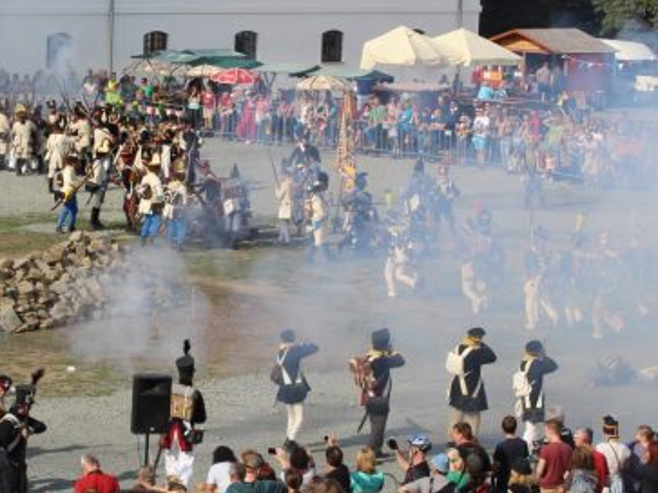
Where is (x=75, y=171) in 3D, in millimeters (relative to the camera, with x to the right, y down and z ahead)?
(-4156, -1235, 33498)

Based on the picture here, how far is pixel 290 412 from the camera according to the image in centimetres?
2171

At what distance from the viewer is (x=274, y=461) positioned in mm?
20097

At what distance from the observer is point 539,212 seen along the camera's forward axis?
124 ft

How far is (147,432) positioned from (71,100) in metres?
35.2

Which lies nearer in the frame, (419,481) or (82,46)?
(419,481)

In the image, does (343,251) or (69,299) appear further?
(343,251)

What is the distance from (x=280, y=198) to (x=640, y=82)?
28.7 metres

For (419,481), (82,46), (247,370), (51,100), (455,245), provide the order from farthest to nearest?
(82,46), (51,100), (455,245), (247,370), (419,481)

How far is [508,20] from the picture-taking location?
7024cm

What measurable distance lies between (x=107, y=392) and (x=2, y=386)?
17.5 feet

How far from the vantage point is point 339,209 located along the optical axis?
32.7 metres

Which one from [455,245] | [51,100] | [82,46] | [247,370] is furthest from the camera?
[82,46]

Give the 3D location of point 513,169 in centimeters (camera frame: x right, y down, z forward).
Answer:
(392, -164, 4418)

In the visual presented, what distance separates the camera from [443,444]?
21.6 metres

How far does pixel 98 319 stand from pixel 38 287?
35.9 inches

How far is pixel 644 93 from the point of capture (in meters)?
61.5

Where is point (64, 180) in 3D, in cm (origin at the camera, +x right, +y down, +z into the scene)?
(-449, -112, 3466)

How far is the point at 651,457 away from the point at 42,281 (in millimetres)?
12535

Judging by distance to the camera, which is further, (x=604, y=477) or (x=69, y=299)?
(x=69, y=299)

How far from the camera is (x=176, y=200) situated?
32224 millimetres

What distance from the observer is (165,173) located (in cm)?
3277

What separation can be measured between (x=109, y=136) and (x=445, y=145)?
13.1 metres
